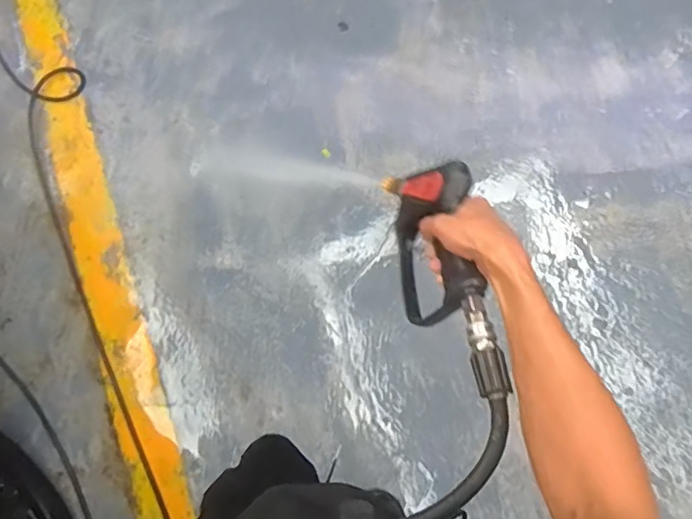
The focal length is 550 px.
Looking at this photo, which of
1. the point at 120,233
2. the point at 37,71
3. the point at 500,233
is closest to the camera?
the point at 500,233

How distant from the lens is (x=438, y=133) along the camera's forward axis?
5.900 ft

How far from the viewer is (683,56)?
1791 mm

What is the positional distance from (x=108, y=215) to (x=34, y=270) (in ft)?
0.961

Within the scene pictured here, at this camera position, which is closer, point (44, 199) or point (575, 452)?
point (575, 452)

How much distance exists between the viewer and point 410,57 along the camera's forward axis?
1.900 meters

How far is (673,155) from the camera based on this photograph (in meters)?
1.706

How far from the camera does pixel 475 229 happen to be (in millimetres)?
552

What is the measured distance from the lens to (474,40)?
1.891 metres

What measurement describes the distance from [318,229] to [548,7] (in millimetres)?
1106

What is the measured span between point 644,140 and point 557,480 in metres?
1.590

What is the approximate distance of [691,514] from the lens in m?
1.422

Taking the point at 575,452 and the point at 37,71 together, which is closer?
the point at 575,452

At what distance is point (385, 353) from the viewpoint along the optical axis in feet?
5.210

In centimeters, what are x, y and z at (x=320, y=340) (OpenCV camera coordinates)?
(-7.5, 23.9, 162.0)

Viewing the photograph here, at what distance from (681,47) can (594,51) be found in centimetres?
26.4

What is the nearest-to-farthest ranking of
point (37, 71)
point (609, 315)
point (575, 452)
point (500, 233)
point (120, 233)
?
point (575, 452) < point (500, 233) < point (609, 315) < point (120, 233) < point (37, 71)

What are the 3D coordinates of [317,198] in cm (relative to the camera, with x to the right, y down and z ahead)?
(-8.9, -19.1, 172.2)

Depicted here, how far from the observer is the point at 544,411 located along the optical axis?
1.511 feet

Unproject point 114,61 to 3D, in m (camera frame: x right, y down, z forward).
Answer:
(-0.841, -0.719, 1.983)

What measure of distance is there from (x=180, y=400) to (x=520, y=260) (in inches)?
51.74

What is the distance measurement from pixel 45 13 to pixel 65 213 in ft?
2.884
